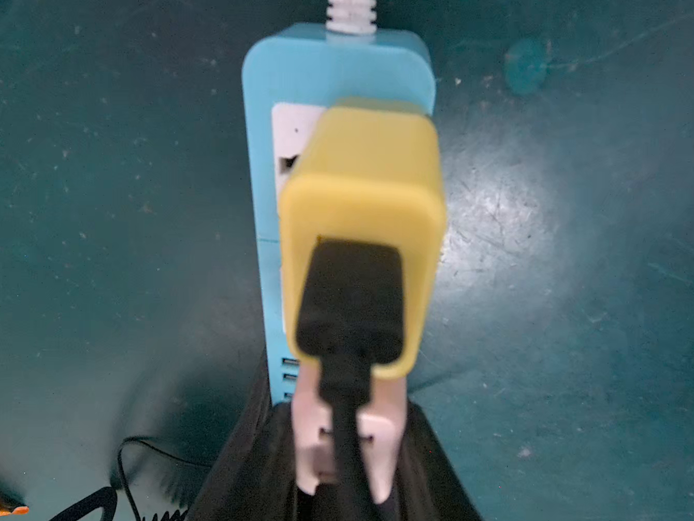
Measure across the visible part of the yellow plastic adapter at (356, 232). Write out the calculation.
Real size ≈ 2.9 cm
Edges: (279, 215), (440, 251)
Size in pixels = √((440 - 279)² + (251 - 215)²) = 165 px
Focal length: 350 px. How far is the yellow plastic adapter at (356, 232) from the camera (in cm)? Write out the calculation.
Distance from the camera = focal length × real size / size in pixels = 350 × 2.9 / 165 = 6.2 cm
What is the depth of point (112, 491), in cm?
31.3
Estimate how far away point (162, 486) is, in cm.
29.6
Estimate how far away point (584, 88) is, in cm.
10.9
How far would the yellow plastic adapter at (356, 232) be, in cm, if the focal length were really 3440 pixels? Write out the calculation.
Distance from the camera = focal length × real size / size in pixels = 3440 × 2.9 / 165 = 60.5 cm
